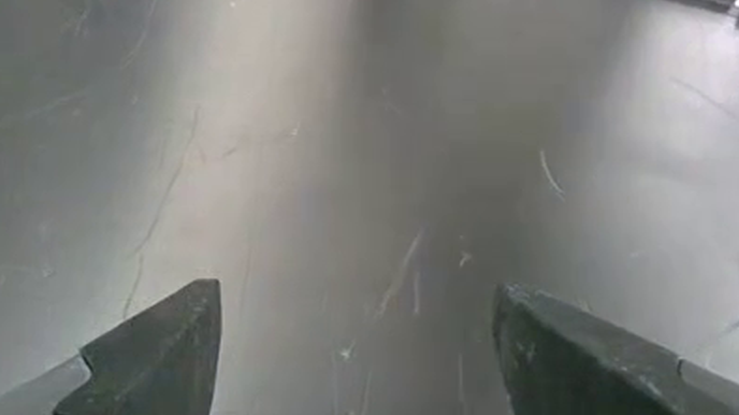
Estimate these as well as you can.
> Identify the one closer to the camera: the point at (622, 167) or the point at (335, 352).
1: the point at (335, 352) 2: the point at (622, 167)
1
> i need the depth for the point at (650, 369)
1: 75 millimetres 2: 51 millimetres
1
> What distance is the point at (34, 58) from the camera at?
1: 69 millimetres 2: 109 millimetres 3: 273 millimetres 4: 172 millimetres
3
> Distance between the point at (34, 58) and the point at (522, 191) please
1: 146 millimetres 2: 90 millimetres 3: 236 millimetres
3
